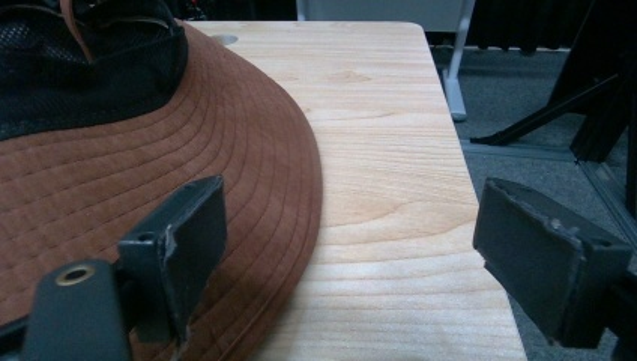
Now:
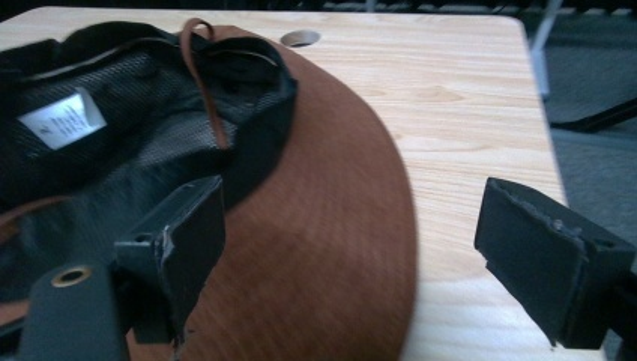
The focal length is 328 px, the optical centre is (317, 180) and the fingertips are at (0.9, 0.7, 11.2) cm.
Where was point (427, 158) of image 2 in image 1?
[335, 125]
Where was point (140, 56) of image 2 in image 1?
[16, 27]
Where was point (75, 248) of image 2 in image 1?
out of view
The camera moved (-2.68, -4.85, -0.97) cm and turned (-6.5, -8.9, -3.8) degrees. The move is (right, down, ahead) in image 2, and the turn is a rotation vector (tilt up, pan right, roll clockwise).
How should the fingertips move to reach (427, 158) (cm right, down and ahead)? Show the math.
Match in image 1: (335, 125)
Lens distortion: small
Without the rotation = (335, 125) rotated by (6.5, 8.9, 3.8) degrees = (393, 87)
Parallax in y = 87 - 158 = -71 px
Pixels from centre = 87 - 180 = -93 px
Depth = (focal length * move down - pixels from centre * move ahead) / parallax = (328 * (-4.85) - (-93) * (-0.97)) / (-71) = (-1590.8 - 90.21) / (-71) = -1681.01 / (-71) = 23.7 cm
Right of the camera = (x - centre x) * depth / focal length = (427 - 317) * 23.7 / 328 = 7.9 cm
Down from the camera = (y - centre y) * depth / focal length = (158 - 180) * 23.7 / 328 = -1.6 cm
From the fingertips = (right, down, depth) - fingertips = (7.9, -1.6, 23.7) - (0.9, 0.7, 11.2) = (7.0, -2.3, 12.5) cm
Between the fingers? no
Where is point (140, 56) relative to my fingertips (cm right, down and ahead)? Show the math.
Match in image 1: (16, 27)
Lens distortion: small
Without the rotation = (16, 27) rotated by (6.5, 8.9, 3.8) degrees = (95, -17)
Parallax in y = -17 - 56 = -73 px
Pixels from centre = -17 - 180 = -197 px
Depth = (focal length * move down - pixels from centre * move ahead) / parallax = (328 * (-4.85) - (-197) * (-0.97)) / (-73) = (-1590.8 - 191.09) / (-73) = -1781.89 / (-73) = 24.4 cm
Right of the camera ~ -13.3 cm
Down from the camera ~ -9.3 cm
From the fingertips = (right, down, depth) - fingertips = (-13.3, -9.3, 24.4) - (0.9, 0.7, 11.2) = (-14.2, -10.0, 13.2) cm
Between the fingers? no
